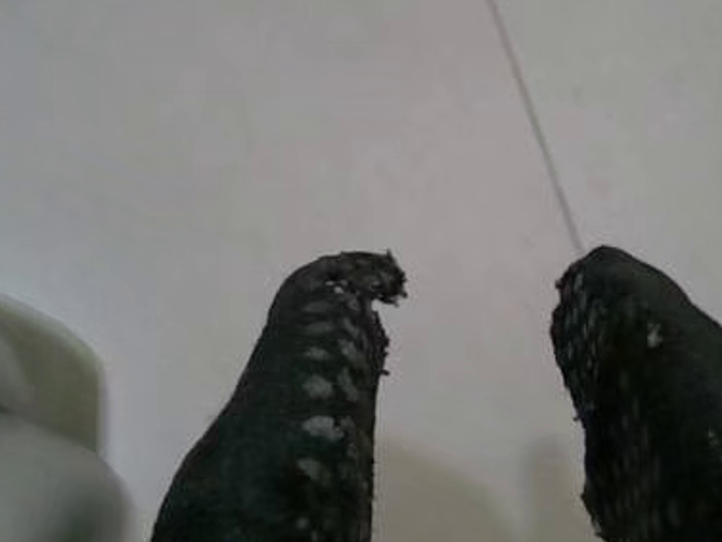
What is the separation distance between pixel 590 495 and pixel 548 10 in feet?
1.222

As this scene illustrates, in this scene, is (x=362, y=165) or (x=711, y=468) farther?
(x=362, y=165)

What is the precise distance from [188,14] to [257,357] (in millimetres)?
353

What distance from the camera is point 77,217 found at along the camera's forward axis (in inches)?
14.02

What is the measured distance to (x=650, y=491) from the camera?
70mm

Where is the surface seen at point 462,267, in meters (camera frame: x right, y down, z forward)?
(0.048, -0.002, 0.365)

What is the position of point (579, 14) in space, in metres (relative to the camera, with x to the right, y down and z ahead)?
(0.120, -0.141, 0.412)

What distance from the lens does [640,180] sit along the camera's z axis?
1.264 feet

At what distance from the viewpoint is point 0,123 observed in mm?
366

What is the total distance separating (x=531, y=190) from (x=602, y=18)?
0.378 ft

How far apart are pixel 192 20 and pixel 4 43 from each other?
90mm

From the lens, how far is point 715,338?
0.073 meters

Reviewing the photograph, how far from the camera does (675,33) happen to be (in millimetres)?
413

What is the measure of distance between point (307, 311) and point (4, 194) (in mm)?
321

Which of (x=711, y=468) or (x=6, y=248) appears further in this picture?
(x=6, y=248)

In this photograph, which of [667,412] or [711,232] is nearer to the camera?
[667,412]

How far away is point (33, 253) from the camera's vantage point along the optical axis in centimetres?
35.0

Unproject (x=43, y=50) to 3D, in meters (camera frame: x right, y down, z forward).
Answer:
(-0.155, -0.108, 0.379)

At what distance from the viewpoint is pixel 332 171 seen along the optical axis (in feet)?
1.225

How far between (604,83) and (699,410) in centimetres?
36.7

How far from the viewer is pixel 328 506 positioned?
0.062 m
